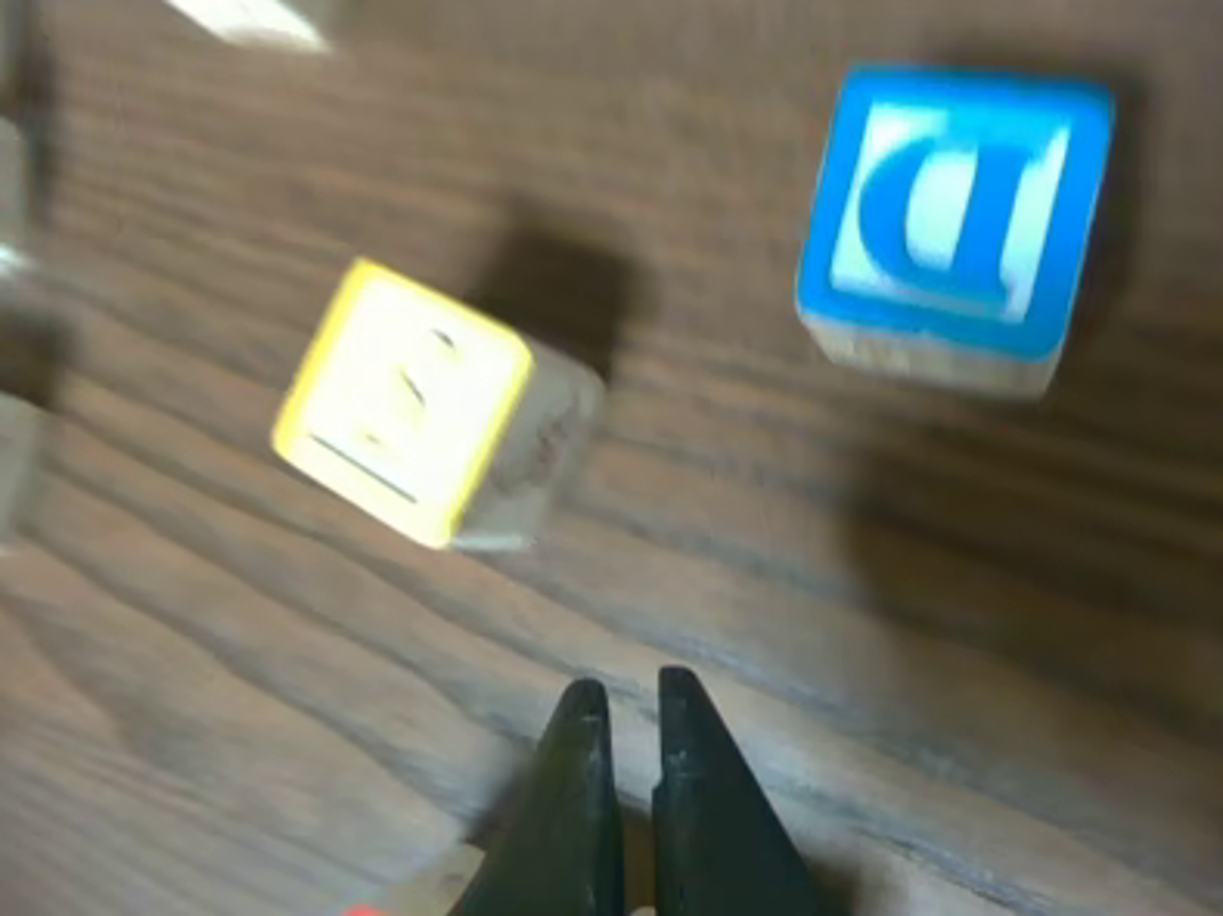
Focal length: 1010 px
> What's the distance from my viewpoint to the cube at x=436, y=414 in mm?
133
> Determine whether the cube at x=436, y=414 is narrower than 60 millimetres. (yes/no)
yes
